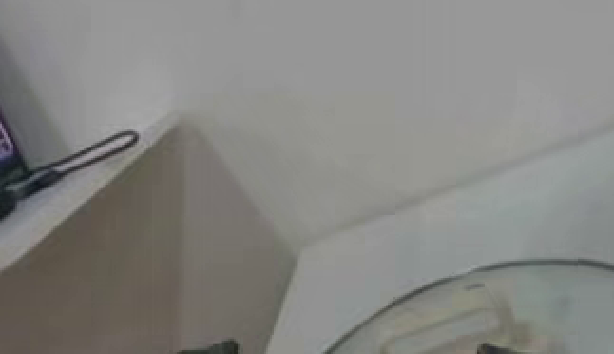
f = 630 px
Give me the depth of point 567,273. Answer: 44.4 cm.
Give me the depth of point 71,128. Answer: 73.8 cm.
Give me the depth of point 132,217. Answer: 76.7 cm.
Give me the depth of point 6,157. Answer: 70.5 cm.
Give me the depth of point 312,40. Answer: 65.3 cm.
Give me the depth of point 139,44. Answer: 68.7 cm.
